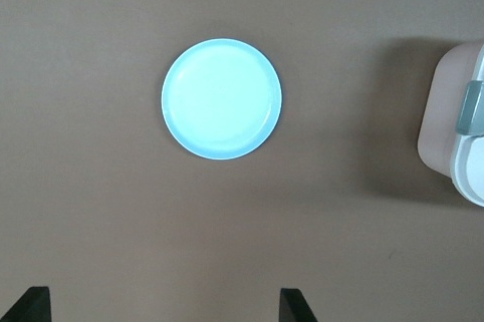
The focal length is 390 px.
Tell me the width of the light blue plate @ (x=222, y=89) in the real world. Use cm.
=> 18.6 centimetres
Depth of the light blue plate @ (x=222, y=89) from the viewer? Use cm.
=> 61.4 centimetres
